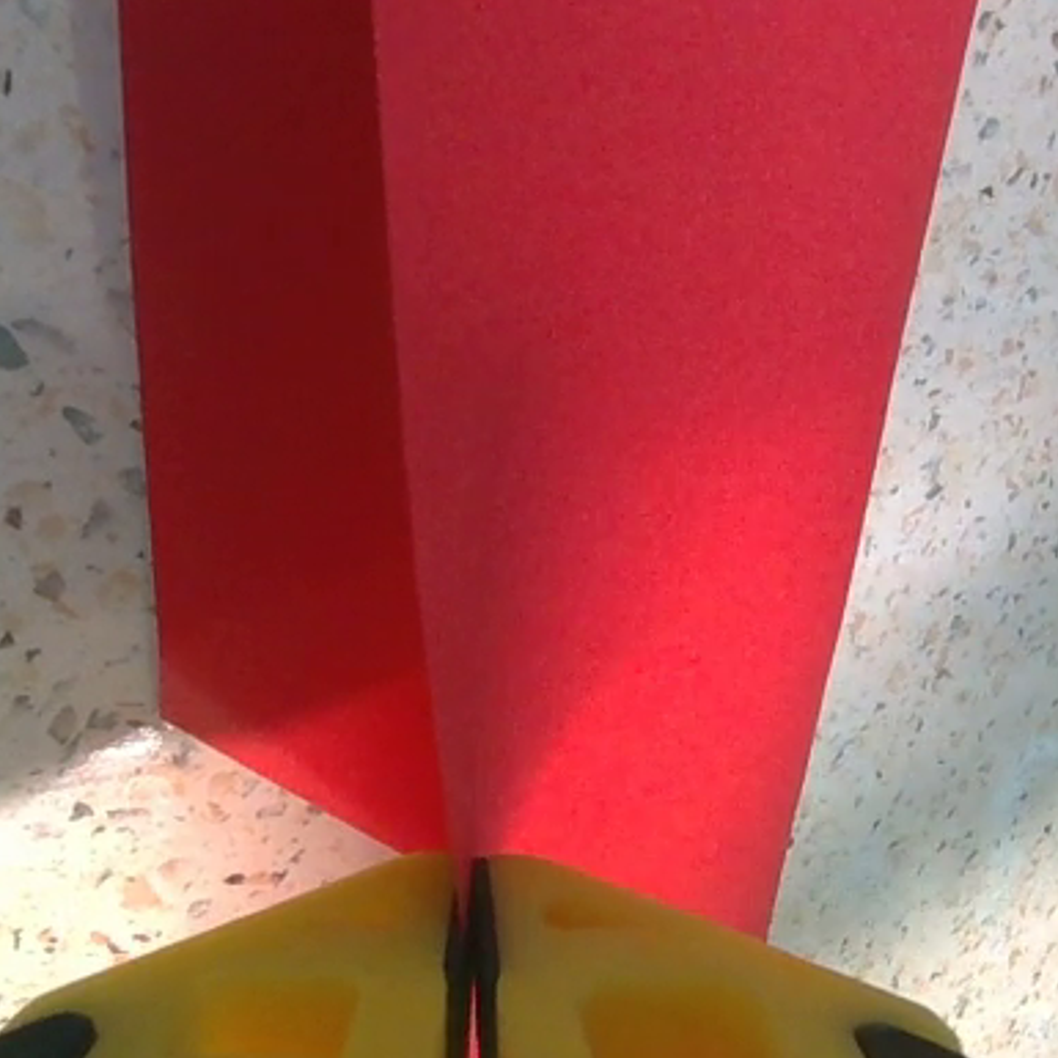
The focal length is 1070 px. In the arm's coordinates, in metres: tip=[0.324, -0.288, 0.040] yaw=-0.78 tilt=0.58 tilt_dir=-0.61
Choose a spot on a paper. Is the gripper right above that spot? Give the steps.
Paper: pixel (638, 322)
Going straight down, the gripper lands at: (416, 841)
Gap right in the image ≈ 0.031 m
Gap up in the image ≈ 0.044 m
Image right, in the arm's axes = (cos(yaw), sin(yaw)) = (cos(-0.78), sin(-0.78)) = (0.711, -0.703)
Image up, in the arm's axes = (-sin(yaw), cos(yaw)) = (0.703, 0.711)
Move = gap right * image right + gap up * image up = 0.031 * (0.711, -0.703) + 0.044 * (0.703, 0.711) = (0.053, 0.009) m
Goal = tip + move = (0.324, -0.288) + (0.053, 0.009) = (0.377, -0.279) m
Distance to move = sqrt(0.053^2 + 0.009^2) = 0.054 m
Lined up (within 0.02 m)? 0.054 >= 0.02, so no
